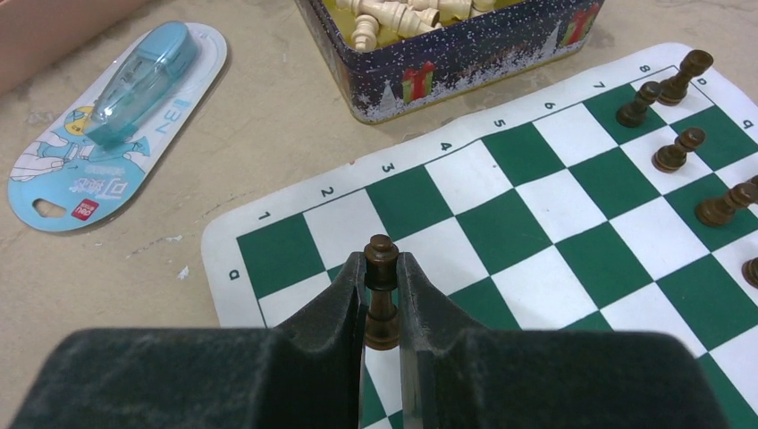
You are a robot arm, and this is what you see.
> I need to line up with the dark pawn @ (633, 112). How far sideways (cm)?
right: 14.7cm
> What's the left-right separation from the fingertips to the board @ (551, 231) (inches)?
right: 3.5in
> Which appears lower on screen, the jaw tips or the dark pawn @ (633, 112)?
the jaw tips
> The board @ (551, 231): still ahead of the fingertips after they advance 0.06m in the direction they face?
no
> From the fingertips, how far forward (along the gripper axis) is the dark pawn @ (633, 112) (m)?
0.110m
